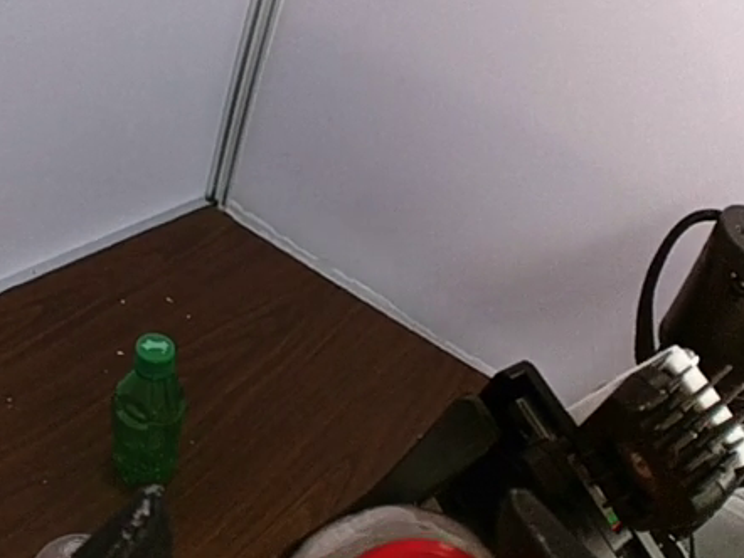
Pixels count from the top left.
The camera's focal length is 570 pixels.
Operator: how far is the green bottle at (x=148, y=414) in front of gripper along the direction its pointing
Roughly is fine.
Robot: 0.24 meters
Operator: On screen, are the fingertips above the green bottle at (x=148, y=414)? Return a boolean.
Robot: False
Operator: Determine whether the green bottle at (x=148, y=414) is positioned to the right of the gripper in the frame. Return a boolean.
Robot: False
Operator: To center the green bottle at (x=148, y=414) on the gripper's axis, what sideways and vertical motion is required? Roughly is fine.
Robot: 0.14 meters to the left and 0.21 meters down
